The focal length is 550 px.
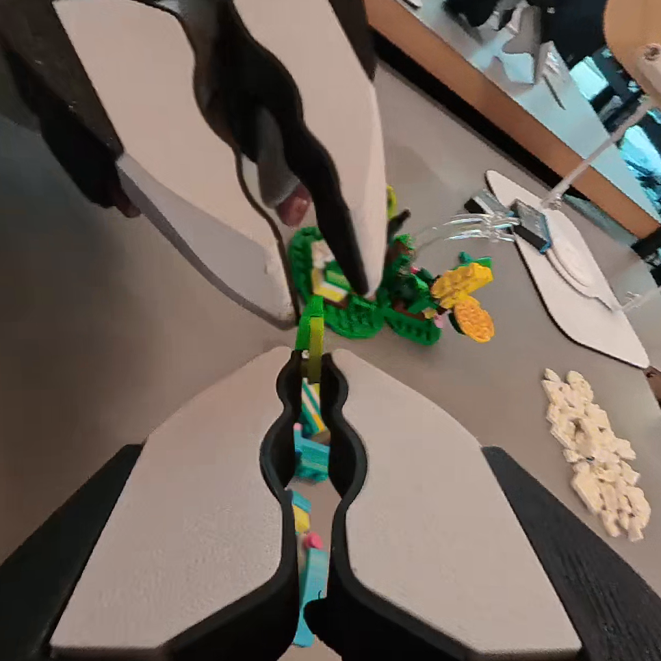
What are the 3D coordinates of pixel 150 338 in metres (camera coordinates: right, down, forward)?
(-0.075, 0.005, 0.226)

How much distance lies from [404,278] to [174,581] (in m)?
0.27

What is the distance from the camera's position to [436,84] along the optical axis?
656 millimetres

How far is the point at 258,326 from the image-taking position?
269 mm

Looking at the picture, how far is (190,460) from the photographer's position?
90 mm

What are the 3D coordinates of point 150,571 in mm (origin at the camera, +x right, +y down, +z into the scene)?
(-24, 32, 69)

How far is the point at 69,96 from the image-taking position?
0.13 metres

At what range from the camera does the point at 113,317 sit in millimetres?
222

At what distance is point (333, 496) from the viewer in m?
0.23

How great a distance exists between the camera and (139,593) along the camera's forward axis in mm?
66

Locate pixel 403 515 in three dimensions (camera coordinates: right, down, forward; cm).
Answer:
(1.1, 2.8, 7.9)

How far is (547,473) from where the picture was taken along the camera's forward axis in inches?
13.60

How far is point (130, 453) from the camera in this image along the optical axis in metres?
0.09
